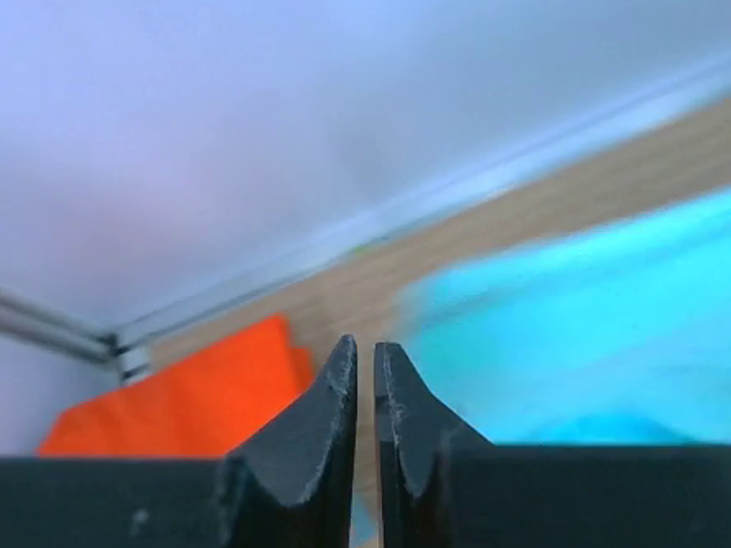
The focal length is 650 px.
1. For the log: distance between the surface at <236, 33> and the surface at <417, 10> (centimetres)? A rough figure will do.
around 12 centimetres
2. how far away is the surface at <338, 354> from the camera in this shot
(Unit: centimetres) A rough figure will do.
around 14 centimetres
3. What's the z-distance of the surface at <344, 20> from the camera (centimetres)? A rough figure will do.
around 43 centimetres
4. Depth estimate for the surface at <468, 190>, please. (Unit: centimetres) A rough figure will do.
around 63 centimetres
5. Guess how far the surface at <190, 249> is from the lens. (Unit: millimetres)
around 617 millimetres
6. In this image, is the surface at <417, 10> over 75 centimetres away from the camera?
no
